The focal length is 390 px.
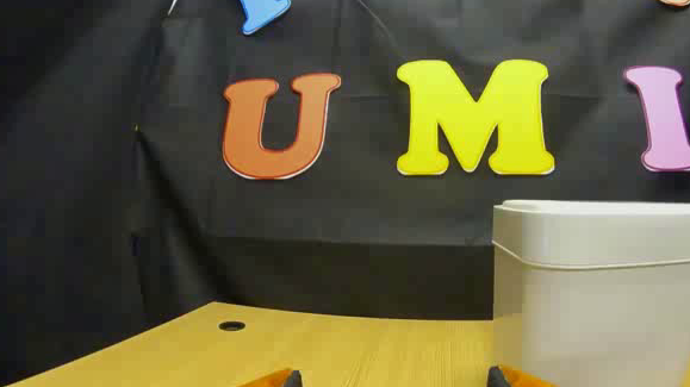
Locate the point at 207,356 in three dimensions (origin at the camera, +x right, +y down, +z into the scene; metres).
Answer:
(-0.215, 0.270, 0.498)

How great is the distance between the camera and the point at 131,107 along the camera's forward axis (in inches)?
32.51

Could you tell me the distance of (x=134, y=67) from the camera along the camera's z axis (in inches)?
32.41

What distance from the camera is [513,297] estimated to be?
27.0 centimetres

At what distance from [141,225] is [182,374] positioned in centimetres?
50.9

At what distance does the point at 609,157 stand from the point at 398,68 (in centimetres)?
48.8

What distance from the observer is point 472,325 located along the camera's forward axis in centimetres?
62.6

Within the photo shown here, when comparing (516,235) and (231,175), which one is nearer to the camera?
(516,235)

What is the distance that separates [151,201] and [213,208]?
0.595ft

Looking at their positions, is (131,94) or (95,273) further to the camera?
(131,94)

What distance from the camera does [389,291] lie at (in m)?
0.70

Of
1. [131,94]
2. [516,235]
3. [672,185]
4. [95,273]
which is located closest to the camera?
[516,235]

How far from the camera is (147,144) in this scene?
0.84 metres

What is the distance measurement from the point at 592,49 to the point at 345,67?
566mm

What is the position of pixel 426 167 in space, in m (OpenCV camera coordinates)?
(0.156, -0.059, 0.727)

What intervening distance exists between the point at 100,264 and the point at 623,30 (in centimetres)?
136.8

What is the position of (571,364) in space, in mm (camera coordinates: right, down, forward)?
(160, 140, 212)

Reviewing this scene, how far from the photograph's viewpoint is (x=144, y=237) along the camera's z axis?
82.4 cm

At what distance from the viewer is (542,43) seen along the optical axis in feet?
2.35

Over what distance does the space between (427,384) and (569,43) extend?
2.723 feet

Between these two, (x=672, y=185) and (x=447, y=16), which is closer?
(x=672, y=185)

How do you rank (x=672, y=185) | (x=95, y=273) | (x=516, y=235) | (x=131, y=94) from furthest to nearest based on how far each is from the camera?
1. (x=131, y=94)
2. (x=95, y=273)
3. (x=672, y=185)
4. (x=516, y=235)

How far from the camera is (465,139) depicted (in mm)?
717
